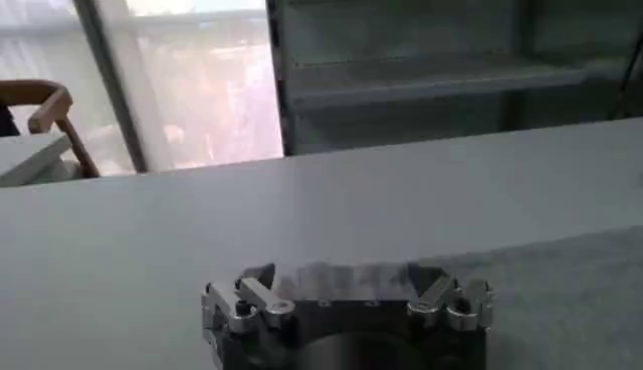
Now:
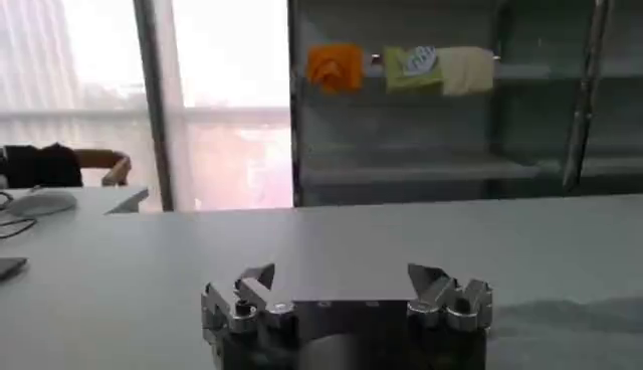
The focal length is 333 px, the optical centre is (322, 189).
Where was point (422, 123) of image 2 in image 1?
[435, 20]
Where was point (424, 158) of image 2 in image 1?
[440, 66]
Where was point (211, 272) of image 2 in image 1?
[133, 334]
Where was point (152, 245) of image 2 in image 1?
[33, 261]
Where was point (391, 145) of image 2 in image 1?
[396, 52]
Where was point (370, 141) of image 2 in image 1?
[370, 48]
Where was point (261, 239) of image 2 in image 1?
[235, 231]
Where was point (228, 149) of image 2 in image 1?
[195, 69]
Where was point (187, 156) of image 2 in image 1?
[145, 81]
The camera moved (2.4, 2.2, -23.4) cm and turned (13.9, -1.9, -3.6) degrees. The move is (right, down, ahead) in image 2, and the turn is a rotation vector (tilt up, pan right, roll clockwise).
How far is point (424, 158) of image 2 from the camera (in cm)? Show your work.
Match in image 1: (440, 66)
Lens distortion: small
With the camera's turn undone = (440, 66) rotated by (-13.9, 1.9, 3.6) degrees = (451, 158)
Shift in x = 451 - 424 = 27 px
Pixels from centre = 451 - 322 = 129 px
Depth = (focal length * move right - pixels from centre * move ahead) / shift = (333 * 2.4 - 129 * (-23.4)) / 27 = (799.2 - (-3018.6)) / 27 = 3817.8 / 27 = 141.4 cm
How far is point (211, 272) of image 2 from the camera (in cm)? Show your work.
Match in image 1: (133, 334)
Lens distortion: small
With the camera's turn undone = (133, 334) rotated by (-13.9, 1.9, 3.6) degrees = (109, 425)
Shift in y = 425 - 272 = 153 px
Pixels from centre = 425 - 189 = 236 px
Depth = (focal length * move down - pixels from centre * move ahead) / shift = (333 * 2.2 - 236 * (-23.4)) / 153 = (732.6 - (-5522.4)) / 153 = 6255 / 153 = 40.9 cm
